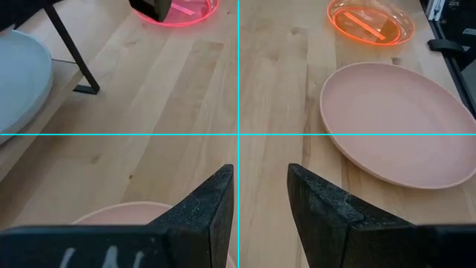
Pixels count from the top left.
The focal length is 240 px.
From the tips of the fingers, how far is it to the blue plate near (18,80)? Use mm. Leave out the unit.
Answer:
288
